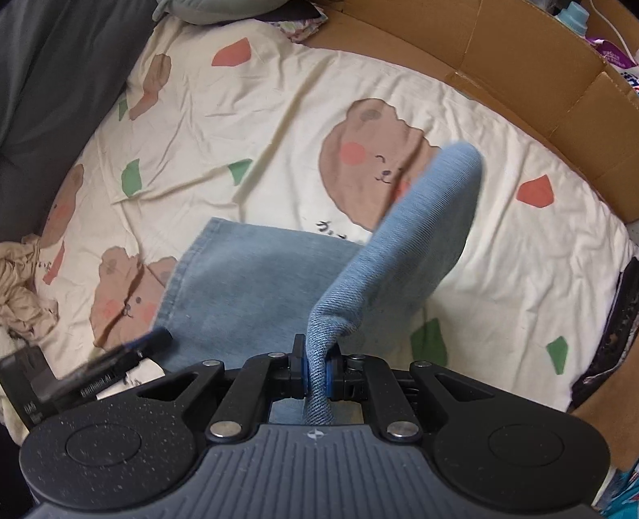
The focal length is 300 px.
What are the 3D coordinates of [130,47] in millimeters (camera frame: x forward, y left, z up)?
(431, 399, 460)

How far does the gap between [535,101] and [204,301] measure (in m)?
0.628

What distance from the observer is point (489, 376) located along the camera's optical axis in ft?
1.144

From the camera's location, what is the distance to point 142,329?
0.417 m

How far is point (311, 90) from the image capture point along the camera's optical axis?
459 millimetres

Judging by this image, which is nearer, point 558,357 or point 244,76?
point 558,357

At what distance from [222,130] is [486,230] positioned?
44.1 cm

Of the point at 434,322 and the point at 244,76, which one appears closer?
the point at 434,322

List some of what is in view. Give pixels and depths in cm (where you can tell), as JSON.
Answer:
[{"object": "crumpled tan garment", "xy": [20, 288]}, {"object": "cream bear-print sheet", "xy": [280, 130], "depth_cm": 44.9}]

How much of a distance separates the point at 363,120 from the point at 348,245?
8.26 inches

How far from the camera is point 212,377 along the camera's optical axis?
0.261 ft

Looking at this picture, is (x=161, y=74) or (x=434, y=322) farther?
(x=161, y=74)

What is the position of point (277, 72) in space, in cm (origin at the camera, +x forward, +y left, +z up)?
(46.4, 7.4, 33.5)

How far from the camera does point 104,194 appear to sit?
470 millimetres

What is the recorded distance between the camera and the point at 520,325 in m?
0.356

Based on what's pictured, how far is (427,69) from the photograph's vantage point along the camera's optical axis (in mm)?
469

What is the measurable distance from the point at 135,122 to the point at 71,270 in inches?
12.80

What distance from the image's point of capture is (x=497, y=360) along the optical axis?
13.82 inches
